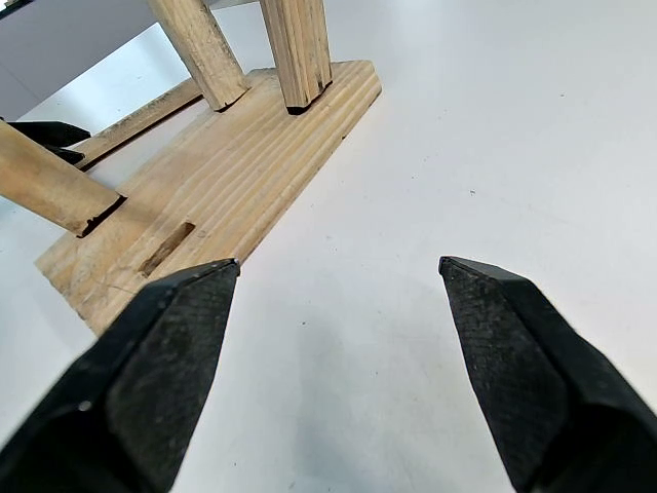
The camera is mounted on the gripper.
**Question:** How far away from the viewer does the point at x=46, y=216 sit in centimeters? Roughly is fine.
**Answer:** 21 centimeters.

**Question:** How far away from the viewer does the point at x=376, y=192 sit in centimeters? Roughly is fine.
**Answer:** 18 centimeters.

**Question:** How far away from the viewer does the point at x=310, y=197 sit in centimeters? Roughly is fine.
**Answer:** 19 centimeters.

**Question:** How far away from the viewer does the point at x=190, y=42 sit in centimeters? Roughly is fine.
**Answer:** 24 centimeters.

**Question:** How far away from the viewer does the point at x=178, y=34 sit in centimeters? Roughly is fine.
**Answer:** 24 centimeters.

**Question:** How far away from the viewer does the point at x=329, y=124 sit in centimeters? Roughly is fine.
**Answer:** 21 centimeters.

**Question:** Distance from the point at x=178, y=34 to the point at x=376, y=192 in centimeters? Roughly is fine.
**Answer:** 21 centimeters.

